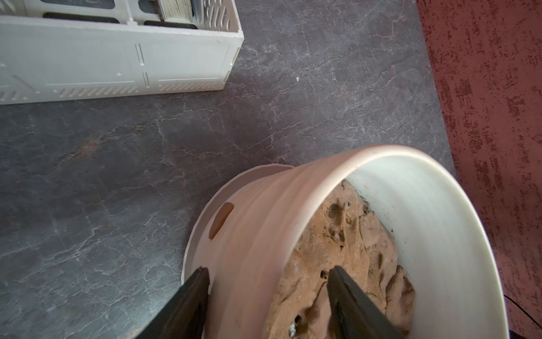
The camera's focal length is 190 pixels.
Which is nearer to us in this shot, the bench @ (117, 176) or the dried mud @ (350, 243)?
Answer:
dried mud
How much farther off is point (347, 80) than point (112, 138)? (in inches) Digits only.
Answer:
6.5
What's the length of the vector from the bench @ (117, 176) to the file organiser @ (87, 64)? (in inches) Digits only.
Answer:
3.6
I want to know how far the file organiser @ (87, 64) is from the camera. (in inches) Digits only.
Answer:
5.7
